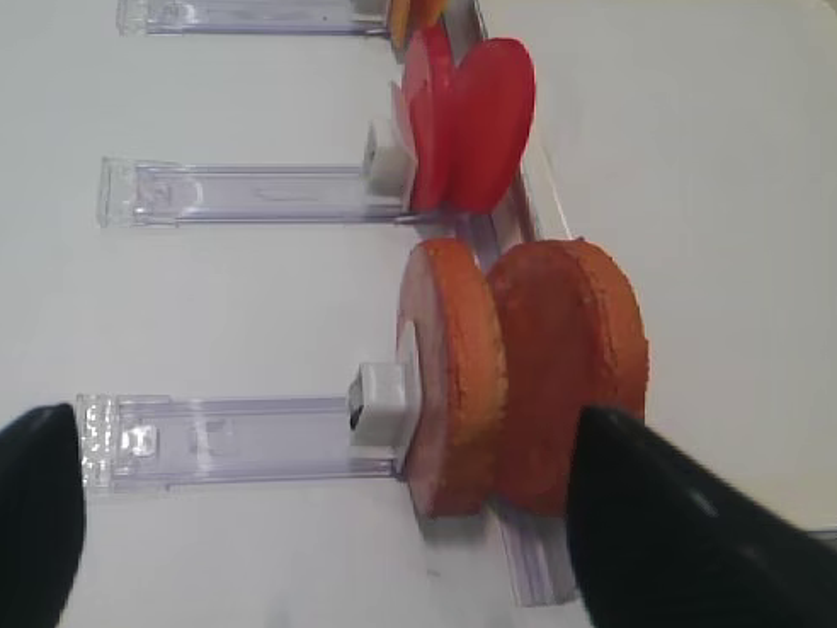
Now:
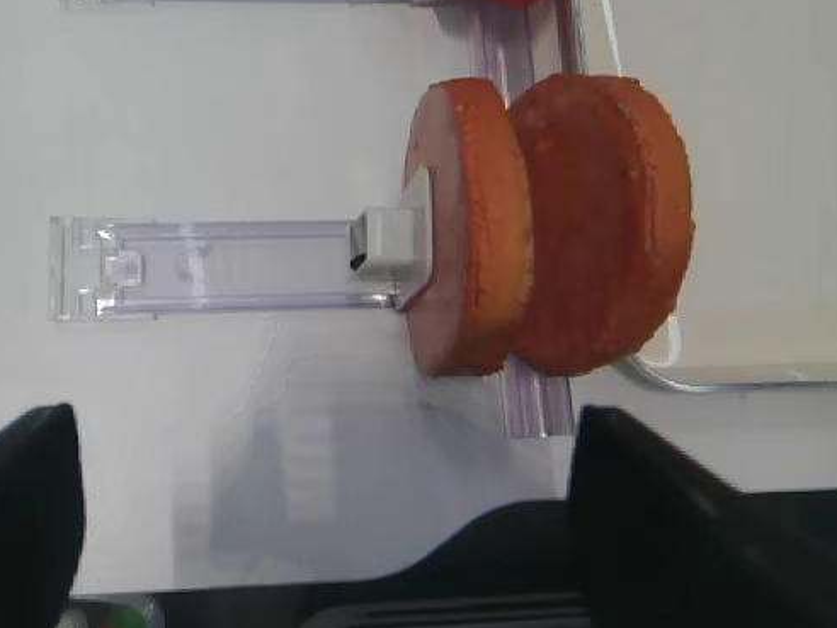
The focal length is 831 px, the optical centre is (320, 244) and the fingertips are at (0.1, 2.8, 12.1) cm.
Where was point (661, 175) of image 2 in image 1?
[610, 298]
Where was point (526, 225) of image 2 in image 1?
[496, 336]
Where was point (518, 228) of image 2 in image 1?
[488, 338]
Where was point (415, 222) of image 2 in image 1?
[406, 372]
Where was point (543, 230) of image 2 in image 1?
[518, 372]
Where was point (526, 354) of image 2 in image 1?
[519, 493]
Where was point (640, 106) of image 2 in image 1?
[586, 251]
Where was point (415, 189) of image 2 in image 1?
[404, 345]
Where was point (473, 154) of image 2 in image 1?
[446, 282]
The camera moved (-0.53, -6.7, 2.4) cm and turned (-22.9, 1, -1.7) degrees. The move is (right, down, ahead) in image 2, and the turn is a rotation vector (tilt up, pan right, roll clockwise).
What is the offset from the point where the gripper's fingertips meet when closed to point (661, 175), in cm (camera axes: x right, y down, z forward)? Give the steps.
Same point in image 1: (610, 298)
Lens distortion: small
Without the rotation = (610, 298) rotated by (22.9, -1, 1.7) degrees = (612, -35)
Disparity in y = -35 - 175 = -210 px
Pixels from centre = -35 - 244 = -279 px
Depth = (focal length * move down - pixels from centre * move ahead) / disparity = (831 * (-6.7) - (-279) * 2.4) / (-210) = (-5567.7 - (-669.6)) / (-210) = -4898.1 / (-210) = 23.3 cm
Right of the camera = (x - centre x) * depth / focal length = (661 - 320) * 23.3 / 831 = 9.6 cm
Down from the camera = (y - centre y) * depth / focal length = (175 - 244) * 23.3 / 831 = -1.9 cm
From the fingertips = (right, down, depth) - fingertips = (9.6, -1.9, 23.3) - (0.1, 2.8, 12.1) = (9.5, -4.7, 11.2) cm
Would closing now pinch that exact spot? no
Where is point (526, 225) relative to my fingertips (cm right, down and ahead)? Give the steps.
Same point in image 1: (496, 336)
Lens distortion: small
Without the rotation = (496, 336) rotated by (22.9, -1, 1.7) degrees = (489, 2)
Disparity in y = 2 - 225 = -223 px
Pixels from centre = 2 - 244 = -242 px
Depth = (focal length * move down - pixels from centre * move ahead) / disparity = (831 * (-6.7) - (-242) * 2.4) / (-223) = (-5567.7 - (-580.8)) / (-223) = -4986.9 / (-223) = 22.4 cm
Right of the camera = (x - centre x) * depth / focal length = (526 - 320) * 22.4 / 831 = 5.6 cm
Down from the camera = (y - centre y) * depth / focal length = (225 - 244) * 22.4 / 831 = -0.5 cm
From the fingertips = (right, down, depth) - fingertips = (5.6, -0.5, 22.4) - (0.1, 2.8, 12.1) = (5.5, -3.3, 10.3) cm
Would closing now pinch that exact spot? no
